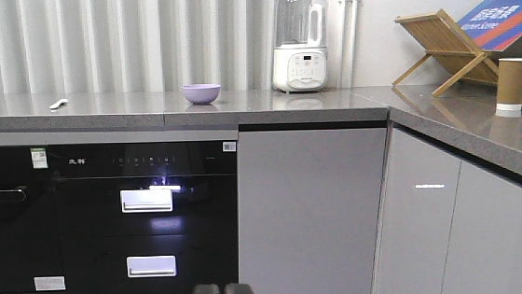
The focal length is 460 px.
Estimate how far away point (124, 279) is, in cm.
157.3
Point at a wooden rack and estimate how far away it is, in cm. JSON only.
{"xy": [442, 37], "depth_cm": 161.4}
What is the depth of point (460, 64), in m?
1.691
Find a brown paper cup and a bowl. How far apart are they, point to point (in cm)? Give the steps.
Brown paper cup: at (506, 75), depth: about 117.3 cm
Bowl: at (199, 93), depth: about 149.5 cm
Difference across the image: about 78.7 cm
Depth difference = 149.5 - 117.3 = 32.2 cm
Straight-line distance = sqrt(difference across the image^2 + depth difference^2) = sqrt(78.7^2 + 32.2^2) = 85.0 cm
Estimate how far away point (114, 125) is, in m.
1.382
